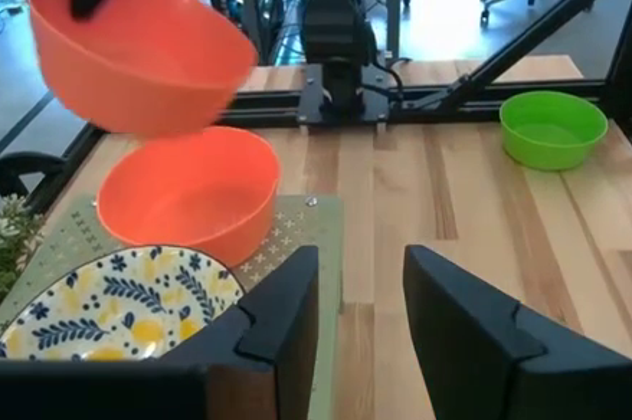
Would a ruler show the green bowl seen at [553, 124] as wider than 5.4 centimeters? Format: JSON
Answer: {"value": true}
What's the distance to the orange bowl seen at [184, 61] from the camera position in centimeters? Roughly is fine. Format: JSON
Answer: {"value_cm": 29}
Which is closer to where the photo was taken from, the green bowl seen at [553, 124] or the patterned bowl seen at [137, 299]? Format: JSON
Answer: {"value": "patterned bowl"}
